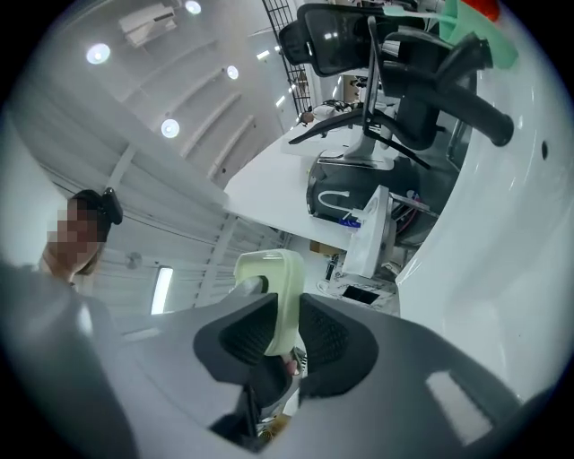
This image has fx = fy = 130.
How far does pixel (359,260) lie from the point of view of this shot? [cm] 70.7 cm.
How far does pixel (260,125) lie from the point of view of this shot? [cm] 618.6 cm.
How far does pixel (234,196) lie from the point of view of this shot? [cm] 203.0 cm.
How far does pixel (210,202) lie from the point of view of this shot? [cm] 190.4 cm.
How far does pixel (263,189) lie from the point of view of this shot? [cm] 280.5 cm.
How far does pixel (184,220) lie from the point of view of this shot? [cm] 163.6 cm.
